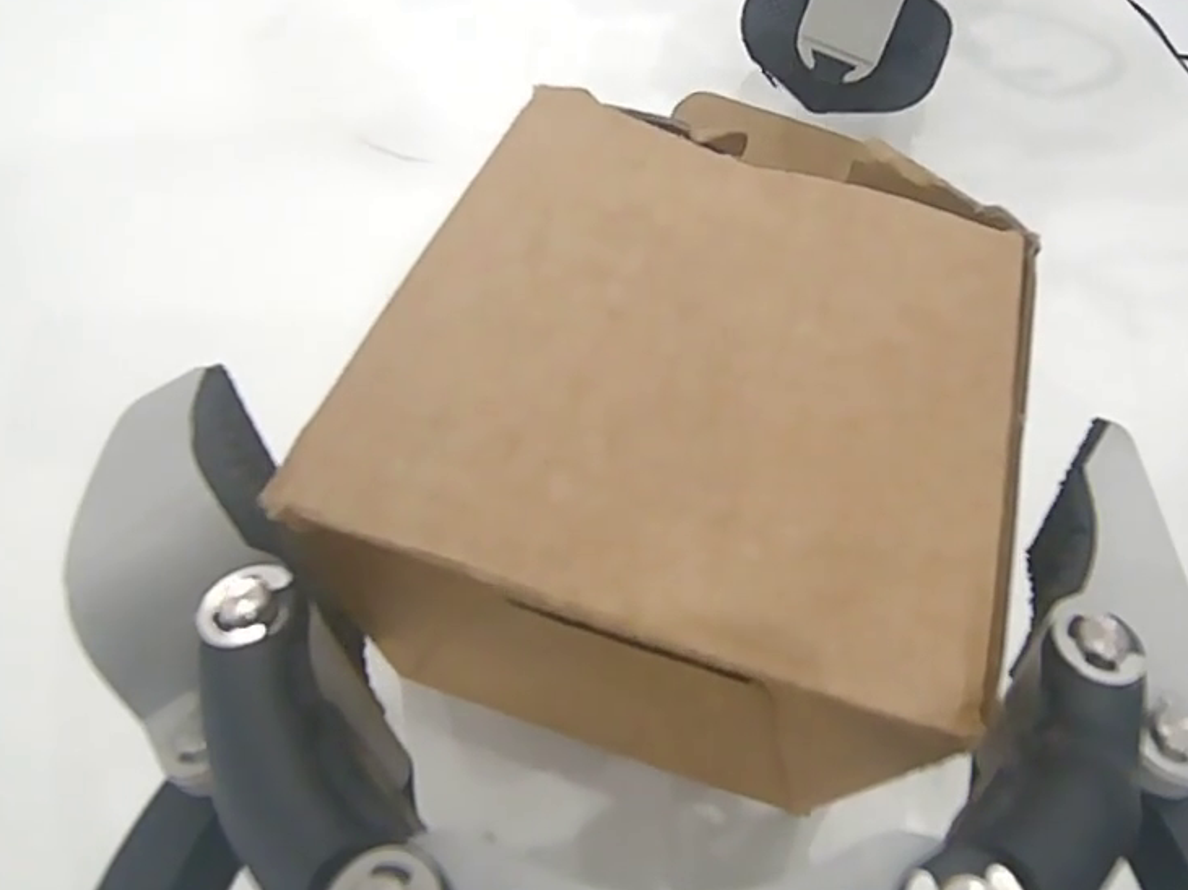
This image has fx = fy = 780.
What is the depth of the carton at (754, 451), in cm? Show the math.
Physical size ≈ 8.0 cm
Opposite edges: (375, 323), (1014, 540)
Apparent size = √((1014 - 375)² + (540 - 323)²) = 675 px
Distance = focal length · physical size / apparent size = 780 · 8.0 / 675 = 9.2 cm
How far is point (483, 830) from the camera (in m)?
0.135
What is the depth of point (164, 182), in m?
0.209
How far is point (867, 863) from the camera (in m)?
0.064
